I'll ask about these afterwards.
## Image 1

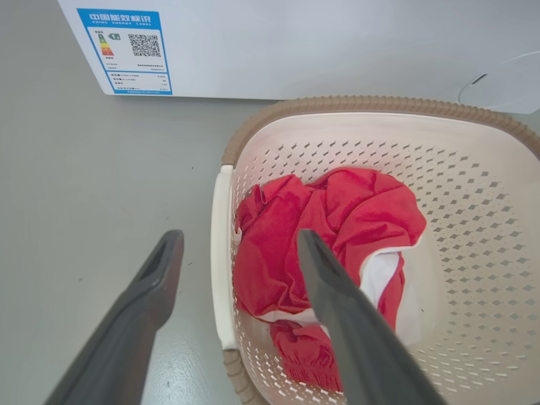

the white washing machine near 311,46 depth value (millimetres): 291
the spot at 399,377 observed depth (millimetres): 57
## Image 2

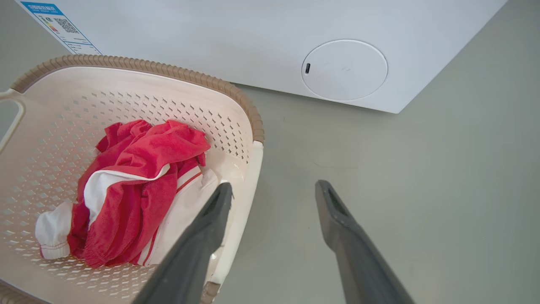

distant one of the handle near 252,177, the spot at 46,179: spot at 46,179
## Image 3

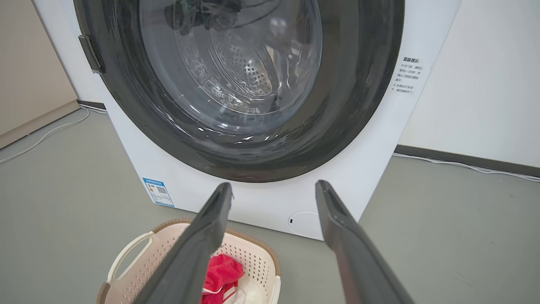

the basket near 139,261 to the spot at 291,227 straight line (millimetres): 358
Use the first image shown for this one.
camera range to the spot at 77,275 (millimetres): 289
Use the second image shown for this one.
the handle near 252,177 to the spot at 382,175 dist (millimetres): 250
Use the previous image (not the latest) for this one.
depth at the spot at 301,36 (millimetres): 232
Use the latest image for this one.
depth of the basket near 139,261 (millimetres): 432
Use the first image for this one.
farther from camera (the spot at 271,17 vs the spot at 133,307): spot at 271,17
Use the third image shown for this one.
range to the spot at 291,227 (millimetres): 566
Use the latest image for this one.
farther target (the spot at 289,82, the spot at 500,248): spot at 500,248
